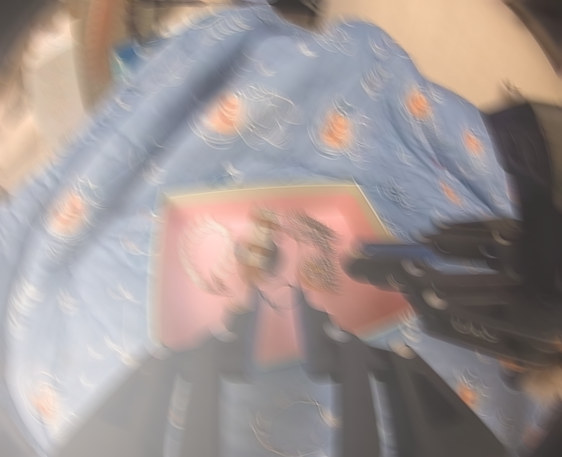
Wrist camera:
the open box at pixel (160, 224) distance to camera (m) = 0.151
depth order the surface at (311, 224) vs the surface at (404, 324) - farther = surface at (311, 224)
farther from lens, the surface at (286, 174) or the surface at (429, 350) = surface at (286, 174)
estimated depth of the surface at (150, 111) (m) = 0.162
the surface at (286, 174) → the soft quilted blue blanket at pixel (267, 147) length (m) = 0.044
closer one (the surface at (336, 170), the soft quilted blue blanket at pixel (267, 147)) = soft quilted blue blanket at pixel (267, 147)
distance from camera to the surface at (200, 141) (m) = 0.200
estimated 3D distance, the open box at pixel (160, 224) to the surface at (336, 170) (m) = 0.223
